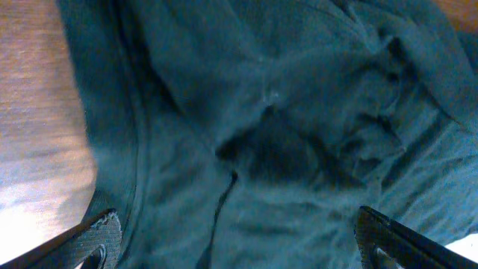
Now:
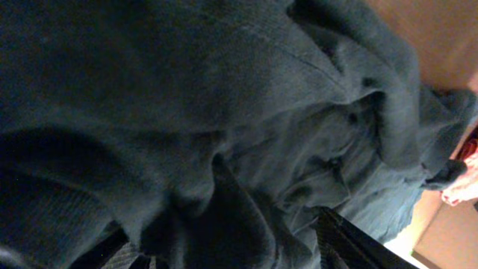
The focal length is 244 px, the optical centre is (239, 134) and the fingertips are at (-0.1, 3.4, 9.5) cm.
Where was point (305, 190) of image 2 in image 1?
[357, 143]
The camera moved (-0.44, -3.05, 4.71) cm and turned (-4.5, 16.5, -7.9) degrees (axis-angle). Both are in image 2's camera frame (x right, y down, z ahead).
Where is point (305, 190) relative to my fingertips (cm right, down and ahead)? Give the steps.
Match in image 1: (357, 143)
Lens distortion: small
Without the rotation = (357, 143) rotated by (4.5, -16.5, 7.9) degrees = (278, 134)
Parallax in y = 134 - 190 = -56 px
Pixels from centre = 134 - 134 = 0 px
Depth = (focal length * move down - pixels from centre * move ahead) / parallax = (244 * (-3.05) - 0 * 4.71) / (-56) = (-744.2 - 0) / (-56) = -744.2 / (-56) = 13.3 cm
Right of the camera = (x - centre x) * depth / focal length = (305 - 239) * 13.3 / 244 = 3.6 cm
Down from the camera = (y - centre y) * depth / focal length = (190 - 134) * 13.3 / 244 = 3.1 cm
From the fingertips = (right, down, depth) - fingertips = (3.6, 3.1, 13.3) - (-0.1, 3.4, 9.5) = (3.7, -0.3, 3.8) cm
Would the fingertips close on that exact spot? no
